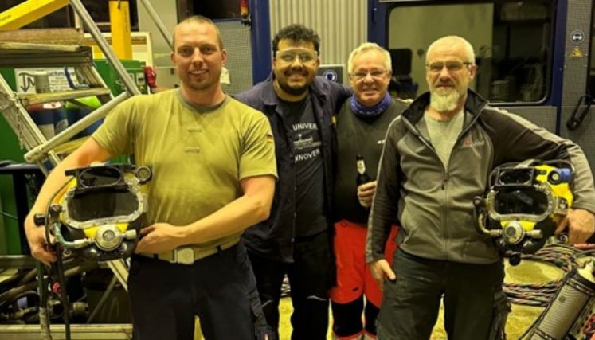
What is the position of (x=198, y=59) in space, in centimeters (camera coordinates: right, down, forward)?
(-33, -37, 184)

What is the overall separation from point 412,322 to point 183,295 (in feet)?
2.85

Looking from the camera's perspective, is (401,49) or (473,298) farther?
(401,49)

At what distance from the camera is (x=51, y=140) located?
2.36 metres

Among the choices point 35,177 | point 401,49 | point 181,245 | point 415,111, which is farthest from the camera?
point 401,49

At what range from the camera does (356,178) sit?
7.95 feet

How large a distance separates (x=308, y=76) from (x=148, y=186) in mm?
876

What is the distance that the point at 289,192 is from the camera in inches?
92.7

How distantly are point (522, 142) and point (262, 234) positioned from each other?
111 centimetres

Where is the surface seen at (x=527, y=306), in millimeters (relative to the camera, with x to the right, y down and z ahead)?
(1522, 906, 3623)

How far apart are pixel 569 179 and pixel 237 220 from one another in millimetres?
1118

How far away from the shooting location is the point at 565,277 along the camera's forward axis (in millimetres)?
2398

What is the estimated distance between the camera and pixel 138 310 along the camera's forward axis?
189 centimetres

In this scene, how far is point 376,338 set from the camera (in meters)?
2.49

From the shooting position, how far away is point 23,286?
330cm

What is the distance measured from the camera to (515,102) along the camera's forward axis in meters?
4.09

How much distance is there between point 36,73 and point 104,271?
1365 millimetres

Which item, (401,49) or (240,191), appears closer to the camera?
(240,191)

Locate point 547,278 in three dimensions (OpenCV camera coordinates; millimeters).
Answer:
(1870, 810, 4098)

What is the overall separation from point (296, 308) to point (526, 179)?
48.9 inches

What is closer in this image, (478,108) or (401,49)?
(478,108)

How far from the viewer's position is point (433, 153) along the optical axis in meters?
2.01

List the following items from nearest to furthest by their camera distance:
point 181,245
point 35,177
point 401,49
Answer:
point 181,245 → point 35,177 → point 401,49
